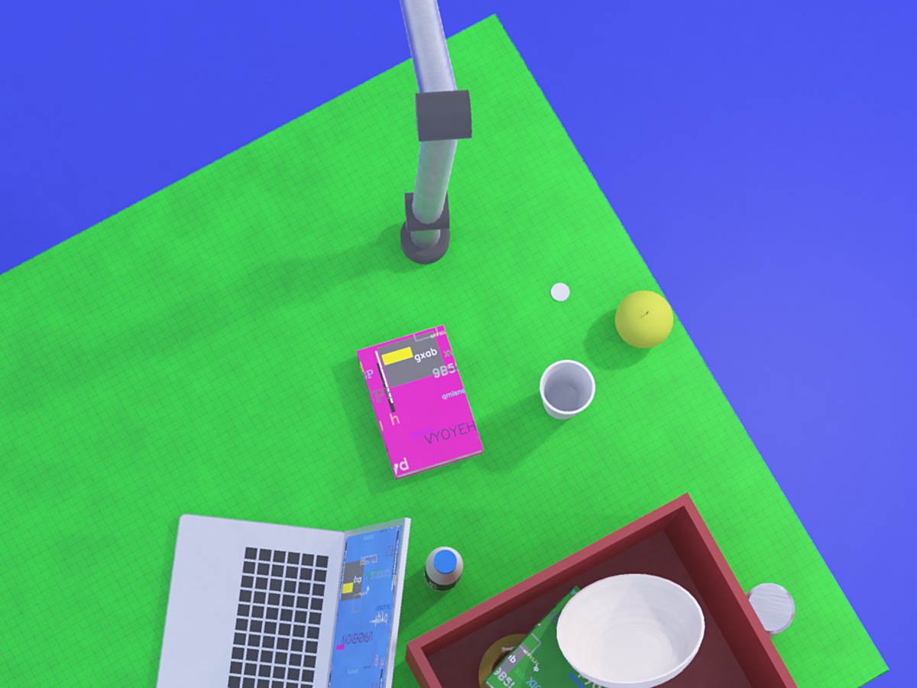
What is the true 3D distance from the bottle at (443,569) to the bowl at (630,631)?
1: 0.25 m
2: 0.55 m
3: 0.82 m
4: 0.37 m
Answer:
1
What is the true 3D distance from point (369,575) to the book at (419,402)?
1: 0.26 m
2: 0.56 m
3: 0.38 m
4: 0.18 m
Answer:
1
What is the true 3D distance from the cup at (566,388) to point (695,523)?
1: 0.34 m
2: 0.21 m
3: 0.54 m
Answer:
1
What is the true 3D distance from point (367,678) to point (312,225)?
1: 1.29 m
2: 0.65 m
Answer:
2
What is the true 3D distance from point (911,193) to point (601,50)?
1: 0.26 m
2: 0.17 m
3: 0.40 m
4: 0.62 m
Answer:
4
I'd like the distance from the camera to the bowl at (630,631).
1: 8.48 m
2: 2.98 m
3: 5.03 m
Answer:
2
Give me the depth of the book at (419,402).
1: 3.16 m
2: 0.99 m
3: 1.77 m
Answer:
1
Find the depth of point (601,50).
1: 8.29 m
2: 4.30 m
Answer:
2
